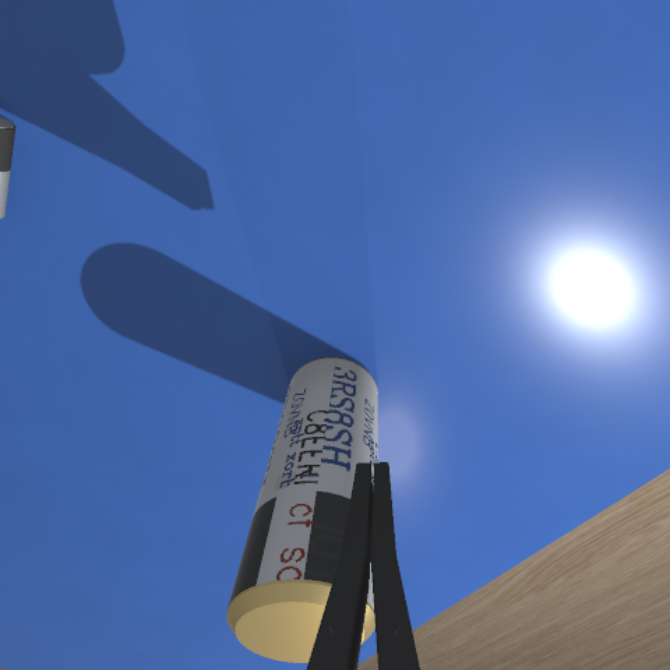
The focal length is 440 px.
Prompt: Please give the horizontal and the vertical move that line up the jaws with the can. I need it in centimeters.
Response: left: 2.7 and down: 3.0

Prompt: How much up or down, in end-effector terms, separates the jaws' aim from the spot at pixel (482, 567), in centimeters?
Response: down: 25.1

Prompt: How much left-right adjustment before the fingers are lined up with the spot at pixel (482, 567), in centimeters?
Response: right: 8.5

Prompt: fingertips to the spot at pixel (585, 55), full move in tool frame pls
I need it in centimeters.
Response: right: 8.3, up: 11.7 and forward: 11.4

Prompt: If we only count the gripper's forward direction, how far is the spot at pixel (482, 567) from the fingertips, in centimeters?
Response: 12.1

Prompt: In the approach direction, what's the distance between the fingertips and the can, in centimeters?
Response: 1.1

